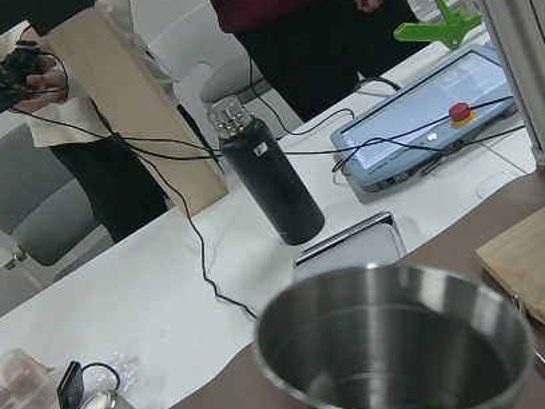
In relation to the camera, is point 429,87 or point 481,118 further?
point 429,87

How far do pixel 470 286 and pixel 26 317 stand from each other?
45.07 inches

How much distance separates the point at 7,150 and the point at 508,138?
1771 mm

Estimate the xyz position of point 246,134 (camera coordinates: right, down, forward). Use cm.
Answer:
(-3.4, -9.1, 81.3)

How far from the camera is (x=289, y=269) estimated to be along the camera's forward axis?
2.834 feet

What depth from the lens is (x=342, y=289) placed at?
0.238 meters

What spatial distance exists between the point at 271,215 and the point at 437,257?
36.4 cm

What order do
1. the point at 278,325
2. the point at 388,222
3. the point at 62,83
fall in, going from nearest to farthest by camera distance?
the point at 278,325
the point at 388,222
the point at 62,83

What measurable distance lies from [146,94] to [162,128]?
66mm

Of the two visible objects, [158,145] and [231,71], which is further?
[231,71]

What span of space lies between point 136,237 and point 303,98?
57.8cm

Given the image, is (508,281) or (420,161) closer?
(508,281)

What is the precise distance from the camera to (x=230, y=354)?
31.03 inches

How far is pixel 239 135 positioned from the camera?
816 mm

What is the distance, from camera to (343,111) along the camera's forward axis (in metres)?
1.182

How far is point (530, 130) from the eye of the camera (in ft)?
1.749

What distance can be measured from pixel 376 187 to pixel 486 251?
1.306ft

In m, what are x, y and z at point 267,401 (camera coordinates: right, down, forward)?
(-0.003, 0.163, 0.522)

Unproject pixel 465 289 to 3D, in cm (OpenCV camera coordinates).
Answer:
(7.2, 3.2, 22.6)

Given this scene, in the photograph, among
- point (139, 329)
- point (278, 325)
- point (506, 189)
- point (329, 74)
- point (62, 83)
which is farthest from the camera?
point (329, 74)

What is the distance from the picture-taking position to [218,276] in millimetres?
955

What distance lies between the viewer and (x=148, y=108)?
1082 mm

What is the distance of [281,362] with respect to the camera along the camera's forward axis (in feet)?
0.720
